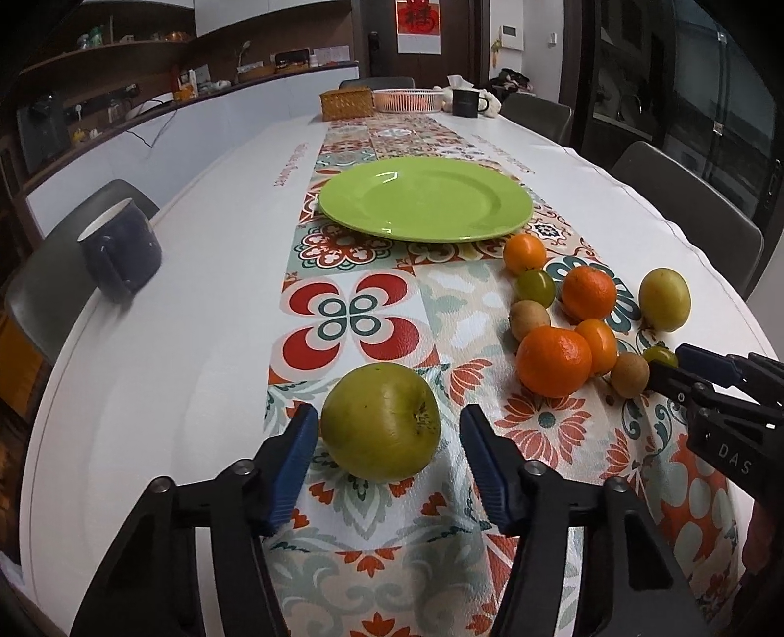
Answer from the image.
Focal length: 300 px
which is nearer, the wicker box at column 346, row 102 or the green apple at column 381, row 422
the green apple
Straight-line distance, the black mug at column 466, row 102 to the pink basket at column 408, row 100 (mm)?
185 millimeters
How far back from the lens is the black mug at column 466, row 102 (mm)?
717 millimeters
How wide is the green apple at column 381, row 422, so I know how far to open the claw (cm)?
4.7 centimeters
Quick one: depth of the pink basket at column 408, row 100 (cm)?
75.5 centimeters
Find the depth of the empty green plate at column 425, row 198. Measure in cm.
29.8 centimeters
